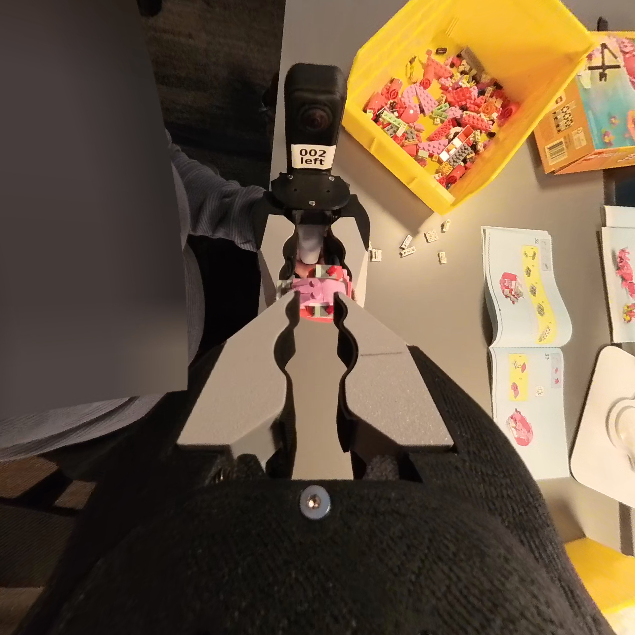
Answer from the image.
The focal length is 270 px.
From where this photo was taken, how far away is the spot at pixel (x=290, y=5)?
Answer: 15.9 in.
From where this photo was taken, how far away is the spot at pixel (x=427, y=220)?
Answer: 16.1 in.
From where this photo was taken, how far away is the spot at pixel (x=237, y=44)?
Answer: 43.8 in.
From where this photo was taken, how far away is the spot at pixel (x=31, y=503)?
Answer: 13.8 in.
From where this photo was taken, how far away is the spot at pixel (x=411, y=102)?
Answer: 16.3 in.
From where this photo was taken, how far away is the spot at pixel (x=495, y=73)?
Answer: 17.4 in.
